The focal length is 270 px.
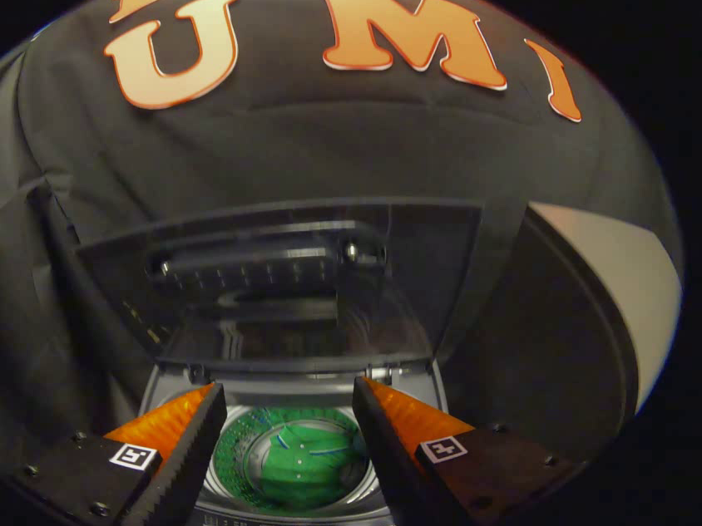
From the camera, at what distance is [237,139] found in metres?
0.43

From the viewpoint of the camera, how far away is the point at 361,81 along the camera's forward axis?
0.38 meters

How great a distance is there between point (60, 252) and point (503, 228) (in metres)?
1.13

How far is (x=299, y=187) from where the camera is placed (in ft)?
1.69

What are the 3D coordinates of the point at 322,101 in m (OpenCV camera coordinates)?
(-0.030, -0.338, 0.402)

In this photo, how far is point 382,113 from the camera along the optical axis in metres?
0.42

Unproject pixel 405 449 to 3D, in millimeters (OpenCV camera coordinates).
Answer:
(27, 80, 77)

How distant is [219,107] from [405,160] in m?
0.38

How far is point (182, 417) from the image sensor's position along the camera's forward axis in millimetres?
85

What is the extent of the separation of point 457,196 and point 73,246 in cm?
93.8

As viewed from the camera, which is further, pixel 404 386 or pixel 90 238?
pixel 90 238

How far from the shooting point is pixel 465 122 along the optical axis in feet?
1.43

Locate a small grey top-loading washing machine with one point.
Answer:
[292,386]

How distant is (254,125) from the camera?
1.372 ft

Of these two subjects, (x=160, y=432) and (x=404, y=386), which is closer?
(x=160, y=432)

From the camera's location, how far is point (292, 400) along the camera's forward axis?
0.25m

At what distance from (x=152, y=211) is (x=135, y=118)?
27.8 centimetres

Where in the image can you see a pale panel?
(620, 287)

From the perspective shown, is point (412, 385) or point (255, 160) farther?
point (255, 160)
